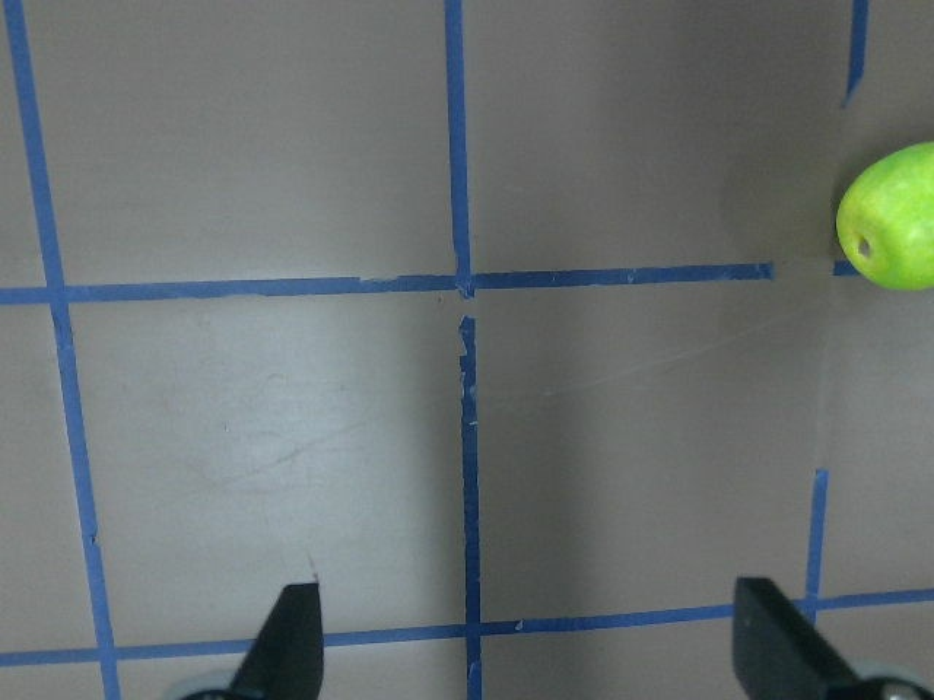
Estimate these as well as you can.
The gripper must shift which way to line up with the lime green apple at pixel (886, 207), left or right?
Right, judging by the image.

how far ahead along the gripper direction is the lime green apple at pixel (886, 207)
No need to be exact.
23 cm from the fingertips.

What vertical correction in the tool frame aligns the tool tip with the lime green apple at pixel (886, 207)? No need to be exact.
Move 11 cm up.

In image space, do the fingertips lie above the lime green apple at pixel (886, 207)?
No.

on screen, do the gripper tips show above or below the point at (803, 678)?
In the picture, the gripper tips are above the point at (803, 678).

